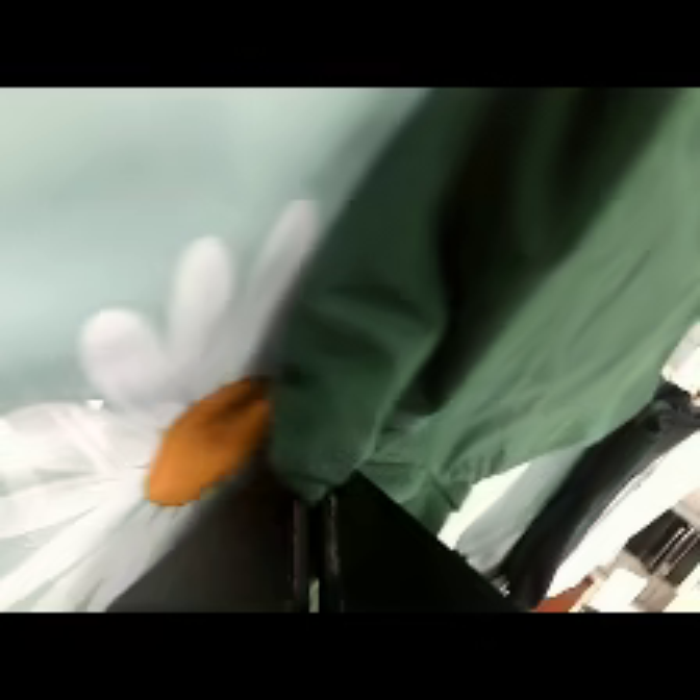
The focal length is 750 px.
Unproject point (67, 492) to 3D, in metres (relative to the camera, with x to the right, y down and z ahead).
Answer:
(-0.050, 0.025, 0.146)

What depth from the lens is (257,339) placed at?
162mm

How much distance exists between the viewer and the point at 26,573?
0.502 ft

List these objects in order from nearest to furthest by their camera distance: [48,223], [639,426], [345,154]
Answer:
[48,223]
[345,154]
[639,426]

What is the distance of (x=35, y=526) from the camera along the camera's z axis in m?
0.145

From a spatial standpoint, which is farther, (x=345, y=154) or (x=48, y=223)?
(x=345, y=154)

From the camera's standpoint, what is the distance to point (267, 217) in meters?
0.139

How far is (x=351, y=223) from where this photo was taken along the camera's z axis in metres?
0.159

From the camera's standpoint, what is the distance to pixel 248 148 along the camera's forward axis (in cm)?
12.4

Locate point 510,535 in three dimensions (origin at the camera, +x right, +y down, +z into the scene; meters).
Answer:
(0.163, 0.154, 0.662)

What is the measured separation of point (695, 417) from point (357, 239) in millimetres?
718

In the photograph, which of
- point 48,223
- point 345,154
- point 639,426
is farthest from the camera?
point 639,426

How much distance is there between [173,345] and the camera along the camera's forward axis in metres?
0.143

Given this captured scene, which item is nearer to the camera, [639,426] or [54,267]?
[54,267]

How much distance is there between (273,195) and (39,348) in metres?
0.049

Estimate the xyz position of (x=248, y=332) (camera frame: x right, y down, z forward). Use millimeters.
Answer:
(-16, -6, 158)

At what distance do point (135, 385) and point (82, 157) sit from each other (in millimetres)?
51

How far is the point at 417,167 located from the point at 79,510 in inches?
3.90

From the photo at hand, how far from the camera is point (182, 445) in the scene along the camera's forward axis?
0.166 meters

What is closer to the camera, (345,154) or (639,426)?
(345,154)

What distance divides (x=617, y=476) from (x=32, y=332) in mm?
657

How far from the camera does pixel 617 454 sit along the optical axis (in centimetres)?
68.3

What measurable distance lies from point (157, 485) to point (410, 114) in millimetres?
97
